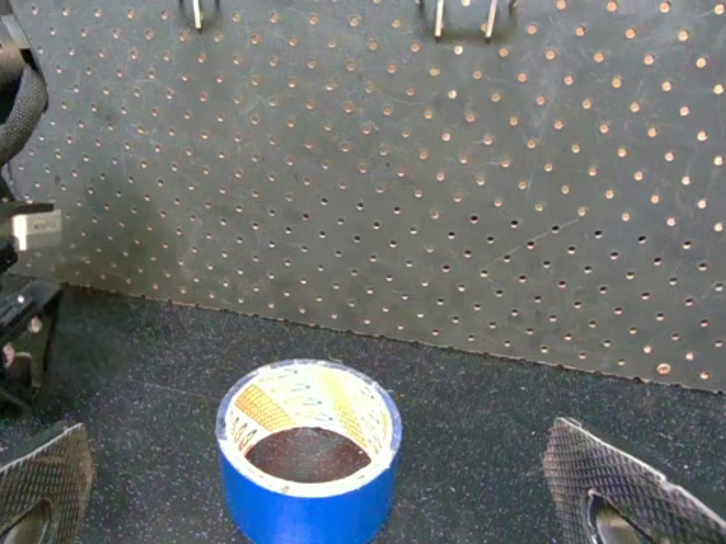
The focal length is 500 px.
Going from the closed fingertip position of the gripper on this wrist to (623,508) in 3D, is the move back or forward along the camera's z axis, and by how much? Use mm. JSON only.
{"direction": "back", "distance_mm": 20}

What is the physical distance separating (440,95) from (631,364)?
0.227 m

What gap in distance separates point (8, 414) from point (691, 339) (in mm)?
444

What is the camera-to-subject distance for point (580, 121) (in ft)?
1.002

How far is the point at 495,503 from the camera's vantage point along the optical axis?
0.878 ft

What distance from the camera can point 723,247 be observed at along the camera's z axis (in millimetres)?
320

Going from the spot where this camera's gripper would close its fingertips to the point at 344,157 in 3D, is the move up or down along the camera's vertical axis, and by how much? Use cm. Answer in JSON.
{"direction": "up", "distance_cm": 10.9}

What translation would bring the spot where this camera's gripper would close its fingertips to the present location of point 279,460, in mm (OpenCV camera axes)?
(-40, 76, 179)

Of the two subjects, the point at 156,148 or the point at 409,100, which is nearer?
the point at 409,100

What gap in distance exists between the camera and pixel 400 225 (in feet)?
1.146

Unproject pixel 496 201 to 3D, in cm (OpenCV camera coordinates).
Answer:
(8.6, -4.6, 33.2)

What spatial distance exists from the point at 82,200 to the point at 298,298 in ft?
0.639

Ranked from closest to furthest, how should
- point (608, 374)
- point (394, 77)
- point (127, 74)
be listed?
point (394, 77) → point (127, 74) → point (608, 374)

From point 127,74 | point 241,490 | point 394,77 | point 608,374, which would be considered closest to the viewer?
point 241,490

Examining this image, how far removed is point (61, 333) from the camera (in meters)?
0.362

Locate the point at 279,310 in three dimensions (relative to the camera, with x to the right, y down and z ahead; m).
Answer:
(-0.068, 0.031, 0.394)

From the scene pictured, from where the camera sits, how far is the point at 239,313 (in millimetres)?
401

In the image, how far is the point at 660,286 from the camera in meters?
0.335

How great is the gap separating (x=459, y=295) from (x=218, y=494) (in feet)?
0.678

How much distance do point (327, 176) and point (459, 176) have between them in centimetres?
8.8

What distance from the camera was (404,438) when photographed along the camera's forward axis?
301 mm

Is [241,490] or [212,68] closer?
[241,490]

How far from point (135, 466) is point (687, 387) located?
1.190 feet

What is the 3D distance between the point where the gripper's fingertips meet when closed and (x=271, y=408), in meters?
0.181

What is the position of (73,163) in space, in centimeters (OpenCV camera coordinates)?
(-23.0, -8.6, 37.3)

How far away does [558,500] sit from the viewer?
0.097 metres

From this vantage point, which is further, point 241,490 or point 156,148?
point 156,148
